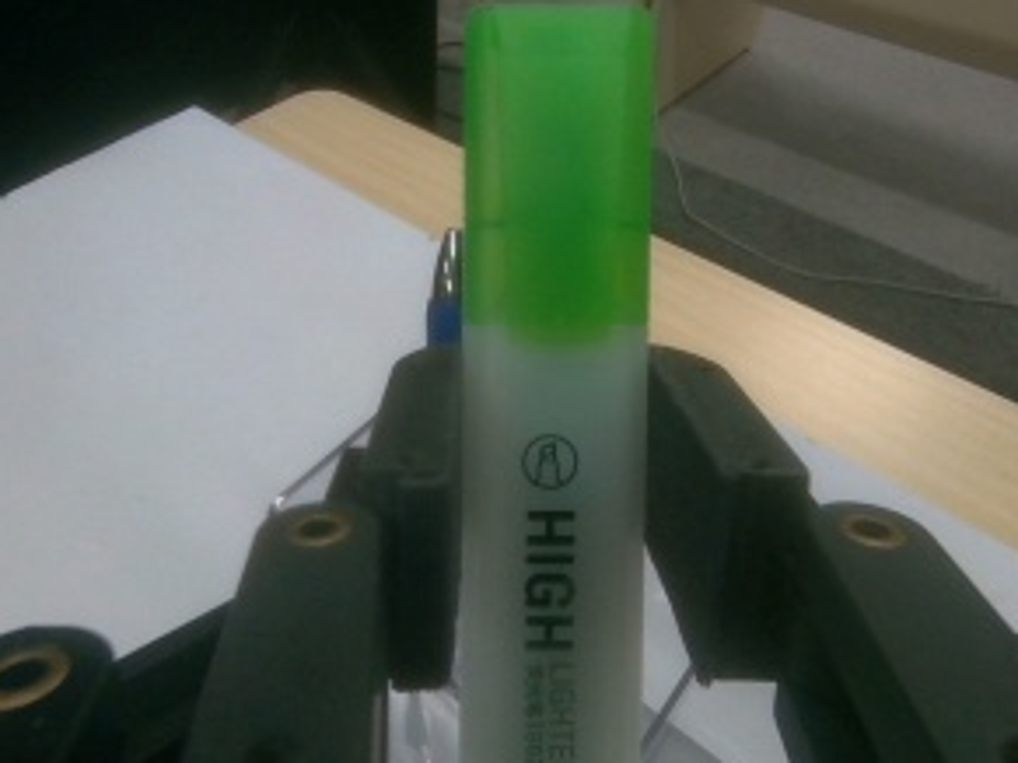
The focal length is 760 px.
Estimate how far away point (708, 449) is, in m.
0.073
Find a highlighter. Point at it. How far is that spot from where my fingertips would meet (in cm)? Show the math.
Where the fingertips would meet: pixel (545, 398), depth ≈ 11.2 cm
Highlighter: pixel (557, 390), depth ≈ 7.7 cm
Forward = object depth − fingertip depth = 7.7 − 11.2 = -3.5 cm
Right of the fingertips ≈ -0.1 cm
Down from the fingertips ≈ -0.3 cm
Distance = √(forward² + right² + down²) = √((-3.5)² + (-0.1)² + (-0.3)²) = 3.5 cm
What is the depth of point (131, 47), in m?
0.942
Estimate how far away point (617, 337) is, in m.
0.077
